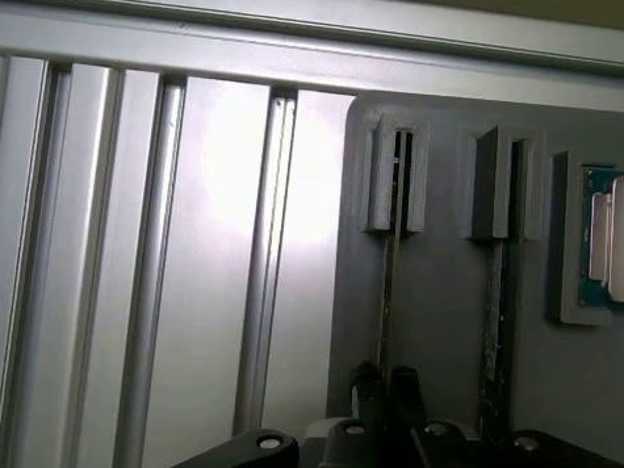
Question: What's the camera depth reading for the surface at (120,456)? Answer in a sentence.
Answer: The z-distance from the camera to the surface at (120,456) is 18.1 cm.

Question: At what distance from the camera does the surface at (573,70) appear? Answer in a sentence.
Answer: Along the camera's viewing axis, the surface at (573,70) is 18.9 cm out.

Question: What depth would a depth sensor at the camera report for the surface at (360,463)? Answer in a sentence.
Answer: From where the picture was taken, the surface at (360,463) is about 9.5 cm away.

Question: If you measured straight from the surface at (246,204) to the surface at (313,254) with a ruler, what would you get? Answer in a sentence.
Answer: Between the surface at (246,204) and the surface at (313,254), the distance is 2.9 cm.

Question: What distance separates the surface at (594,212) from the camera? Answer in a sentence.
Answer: The picture puts the surface at (594,212) at a depth of 16.4 cm.

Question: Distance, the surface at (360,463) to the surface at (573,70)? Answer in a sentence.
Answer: The estimated distance from the surface at (573,70) to the surface at (360,463) is 16.6 cm.

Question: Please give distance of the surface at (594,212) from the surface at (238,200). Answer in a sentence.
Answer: The distance of the surface at (594,212) from the surface at (238,200) is about 12.0 cm.

